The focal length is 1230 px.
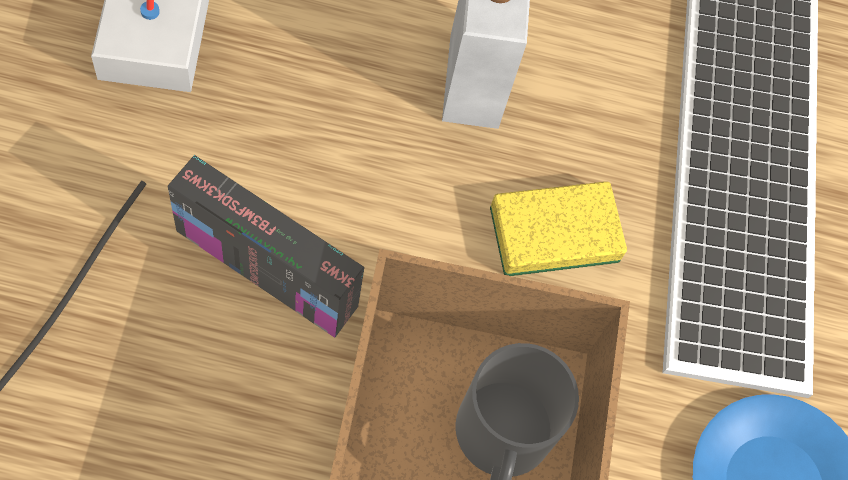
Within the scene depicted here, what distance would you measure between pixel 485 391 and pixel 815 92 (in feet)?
1.47

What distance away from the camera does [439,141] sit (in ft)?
3.74

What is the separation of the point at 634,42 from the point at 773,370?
35.0cm

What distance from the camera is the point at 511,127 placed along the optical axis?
3.781ft

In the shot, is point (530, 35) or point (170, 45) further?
point (530, 35)

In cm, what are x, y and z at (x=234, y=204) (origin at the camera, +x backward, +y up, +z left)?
(-99.1, 2.9, 15.2)

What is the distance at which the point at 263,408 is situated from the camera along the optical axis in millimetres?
1022

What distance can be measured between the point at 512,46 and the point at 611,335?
0.25 metres

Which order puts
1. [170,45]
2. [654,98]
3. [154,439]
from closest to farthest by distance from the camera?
1. [154,439]
2. [170,45]
3. [654,98]

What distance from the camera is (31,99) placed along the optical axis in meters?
1.11

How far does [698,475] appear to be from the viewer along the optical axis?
1.02 m

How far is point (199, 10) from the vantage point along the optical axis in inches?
44.01

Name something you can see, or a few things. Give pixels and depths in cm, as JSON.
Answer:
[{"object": "sponge", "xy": [557, 228], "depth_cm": 108.7}, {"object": "keyboard", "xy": [745, 197], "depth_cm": 112.9}]

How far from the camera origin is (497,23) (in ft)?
3.33

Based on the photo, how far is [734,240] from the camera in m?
1.11

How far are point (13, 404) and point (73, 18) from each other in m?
0.37

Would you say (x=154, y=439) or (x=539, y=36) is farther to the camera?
(x=539, y=36)

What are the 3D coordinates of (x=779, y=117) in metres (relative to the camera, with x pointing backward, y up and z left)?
(-1.168, 0.116, -0.337)
